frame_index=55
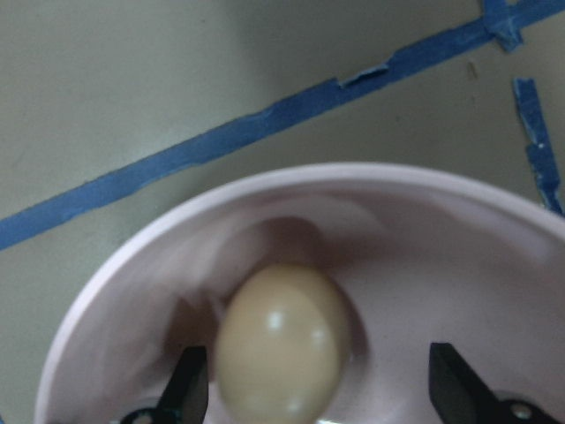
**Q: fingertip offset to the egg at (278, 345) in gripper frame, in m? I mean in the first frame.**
0.015 m to the left, then 0.013 m up, then 0.015 m back.

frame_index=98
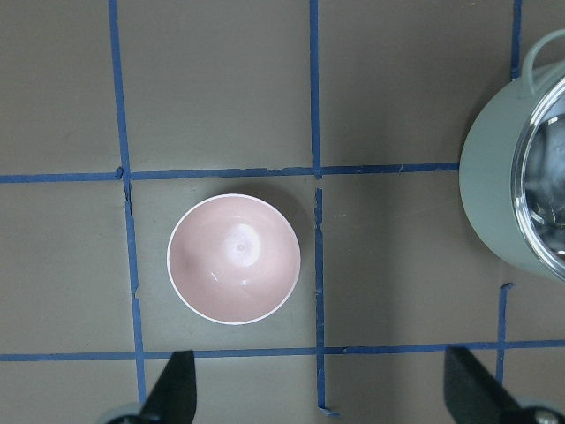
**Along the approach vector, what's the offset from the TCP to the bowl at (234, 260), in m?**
0.358 m.

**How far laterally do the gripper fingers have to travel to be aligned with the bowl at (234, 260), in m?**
0.079 m to the left.

